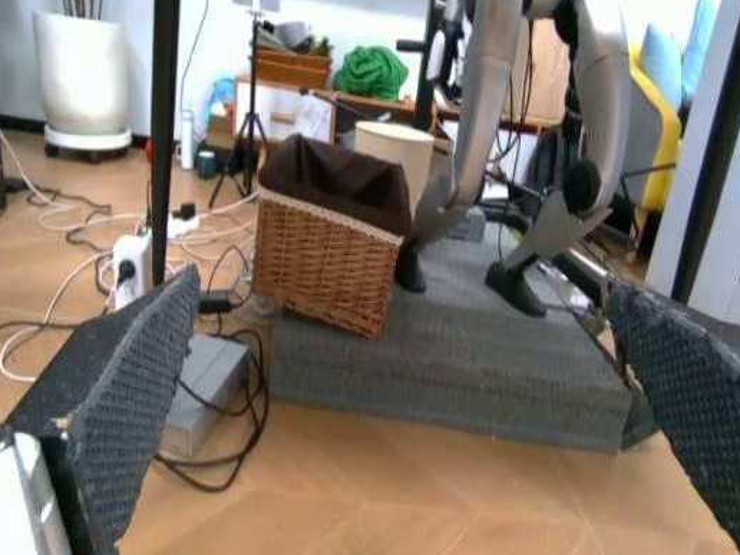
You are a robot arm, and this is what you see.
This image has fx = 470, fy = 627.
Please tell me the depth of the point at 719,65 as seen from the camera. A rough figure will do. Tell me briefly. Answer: 1.7 m from the camera.
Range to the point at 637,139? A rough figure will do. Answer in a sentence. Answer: That's 2.1 m.
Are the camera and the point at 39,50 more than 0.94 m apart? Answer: Yes.
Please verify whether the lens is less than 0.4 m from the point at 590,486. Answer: No.
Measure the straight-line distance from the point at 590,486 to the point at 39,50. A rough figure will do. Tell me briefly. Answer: Estimated: 2.5 m.
